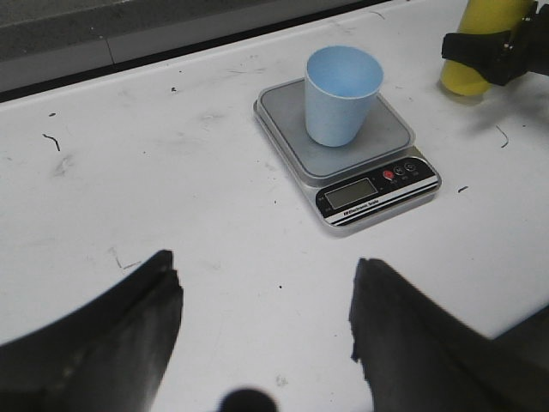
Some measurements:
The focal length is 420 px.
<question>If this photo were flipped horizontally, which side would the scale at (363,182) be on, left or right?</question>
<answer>Left</answer>
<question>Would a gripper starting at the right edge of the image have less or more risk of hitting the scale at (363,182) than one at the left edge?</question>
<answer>More</answer>
